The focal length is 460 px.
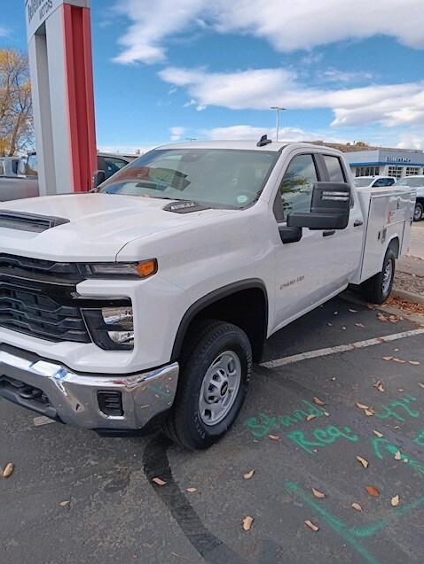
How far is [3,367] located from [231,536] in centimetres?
148

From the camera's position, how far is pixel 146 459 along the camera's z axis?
2884mm

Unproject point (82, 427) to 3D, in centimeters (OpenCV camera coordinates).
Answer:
(-66, 75, 235)

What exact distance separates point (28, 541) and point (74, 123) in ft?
23.8

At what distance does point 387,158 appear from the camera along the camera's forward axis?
48012 millimetres

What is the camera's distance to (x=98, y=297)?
7.29ft

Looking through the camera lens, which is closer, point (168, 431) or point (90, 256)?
point (90, 256)

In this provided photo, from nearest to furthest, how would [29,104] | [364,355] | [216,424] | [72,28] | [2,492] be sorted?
[2,492] → [216,424] → [364,355] → [72,28] → [29,104]

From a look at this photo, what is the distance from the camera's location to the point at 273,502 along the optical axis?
2532 millimetres

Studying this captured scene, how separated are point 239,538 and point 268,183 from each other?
90.8 inches

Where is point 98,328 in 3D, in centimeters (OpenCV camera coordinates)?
(-56, 23, 227)

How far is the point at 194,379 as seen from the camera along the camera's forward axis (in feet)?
8.72

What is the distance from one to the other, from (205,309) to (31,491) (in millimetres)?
1448

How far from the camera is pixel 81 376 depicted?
225cm

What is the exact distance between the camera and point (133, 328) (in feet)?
7.34

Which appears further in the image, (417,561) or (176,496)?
(176,496)

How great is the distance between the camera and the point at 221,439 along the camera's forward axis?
3062 mm

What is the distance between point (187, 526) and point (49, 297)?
1380 mm

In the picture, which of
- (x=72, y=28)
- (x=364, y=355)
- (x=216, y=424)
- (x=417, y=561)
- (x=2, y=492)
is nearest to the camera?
(x=417, y=561)

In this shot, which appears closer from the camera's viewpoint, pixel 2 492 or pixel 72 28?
pixel 2 492

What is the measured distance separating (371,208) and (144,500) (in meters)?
3.94

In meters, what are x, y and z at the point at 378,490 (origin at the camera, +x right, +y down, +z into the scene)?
(0.97, 1.21, 2.66)

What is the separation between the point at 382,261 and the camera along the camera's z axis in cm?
589
